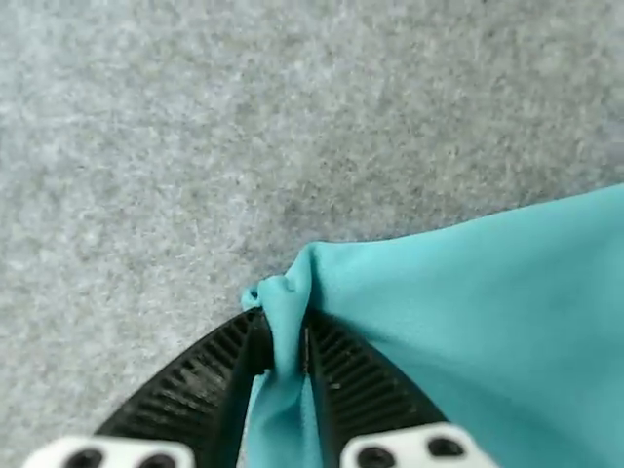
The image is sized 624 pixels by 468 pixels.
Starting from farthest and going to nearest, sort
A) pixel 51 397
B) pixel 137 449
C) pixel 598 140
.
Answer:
pixel 51 397, pixel 598 140, pixel 137 449

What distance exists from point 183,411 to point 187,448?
0.011 m

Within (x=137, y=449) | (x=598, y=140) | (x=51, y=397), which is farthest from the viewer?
(x=51, y=397)

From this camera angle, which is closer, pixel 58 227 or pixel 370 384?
pixel 370 384

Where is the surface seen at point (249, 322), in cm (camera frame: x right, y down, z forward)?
(-1.3, 2.4, 11.3)

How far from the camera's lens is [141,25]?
0.356ft

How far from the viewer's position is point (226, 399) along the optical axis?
8.7 cm

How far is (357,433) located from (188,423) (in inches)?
1.20

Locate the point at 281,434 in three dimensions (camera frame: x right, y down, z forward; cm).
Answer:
(-0.5, 5.6, 12.2)

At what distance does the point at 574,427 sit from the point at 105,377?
13.1cm

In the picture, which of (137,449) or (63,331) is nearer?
(137,449)

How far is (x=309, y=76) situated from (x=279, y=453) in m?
0.101

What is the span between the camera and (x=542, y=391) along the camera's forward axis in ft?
0.387

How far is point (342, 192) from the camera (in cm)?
11.4

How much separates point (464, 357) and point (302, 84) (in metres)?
0.082

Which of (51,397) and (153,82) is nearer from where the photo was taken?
(153,82)

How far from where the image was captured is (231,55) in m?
0.109

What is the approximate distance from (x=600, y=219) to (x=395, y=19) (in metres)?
0.068

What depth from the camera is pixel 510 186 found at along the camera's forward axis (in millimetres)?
111

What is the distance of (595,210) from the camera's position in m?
0.107

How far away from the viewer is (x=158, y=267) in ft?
0.398

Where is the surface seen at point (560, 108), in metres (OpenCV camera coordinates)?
(0.062, -0.029, 0.107)

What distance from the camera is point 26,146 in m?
0.116
